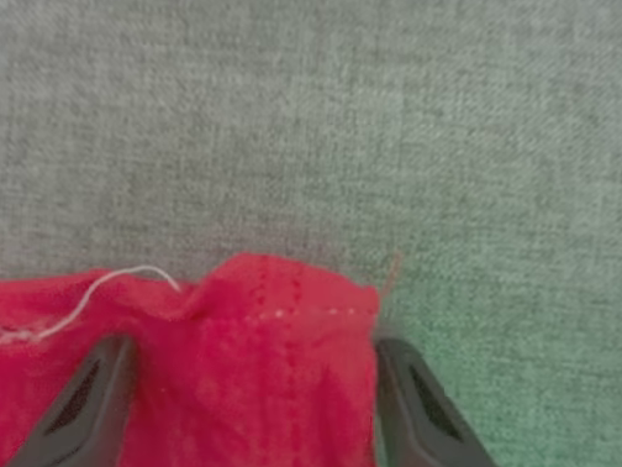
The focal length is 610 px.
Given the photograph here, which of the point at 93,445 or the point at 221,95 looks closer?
the point at 93,445

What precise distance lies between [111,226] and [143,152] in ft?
0.046

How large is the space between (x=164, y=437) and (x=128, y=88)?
59mm

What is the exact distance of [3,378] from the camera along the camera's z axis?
91 millimetres

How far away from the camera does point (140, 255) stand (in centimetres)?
10.2

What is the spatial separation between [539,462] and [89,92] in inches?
4.10

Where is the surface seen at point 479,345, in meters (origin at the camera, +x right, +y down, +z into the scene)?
(0.030, 0.020, 0.114)

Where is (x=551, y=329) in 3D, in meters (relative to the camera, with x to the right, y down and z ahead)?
(0.044, 0.018, 0.117)

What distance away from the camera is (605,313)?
120 mm

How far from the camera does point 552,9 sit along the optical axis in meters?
0.124

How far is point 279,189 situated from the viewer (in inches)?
4.26

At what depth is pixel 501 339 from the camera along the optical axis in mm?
115

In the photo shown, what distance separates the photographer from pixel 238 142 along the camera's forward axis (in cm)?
10.7

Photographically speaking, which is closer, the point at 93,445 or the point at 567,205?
the point at 93,445

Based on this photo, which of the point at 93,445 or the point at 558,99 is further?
the point at 558,99

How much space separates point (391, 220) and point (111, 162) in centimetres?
5.1

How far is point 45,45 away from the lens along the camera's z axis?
102 mm

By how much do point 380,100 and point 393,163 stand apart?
12 millimetres

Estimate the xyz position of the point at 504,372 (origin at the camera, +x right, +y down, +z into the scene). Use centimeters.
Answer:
(3.5, 2.5, 11.4)

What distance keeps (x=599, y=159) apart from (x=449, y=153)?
3.0 cm

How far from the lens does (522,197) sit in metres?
0.119
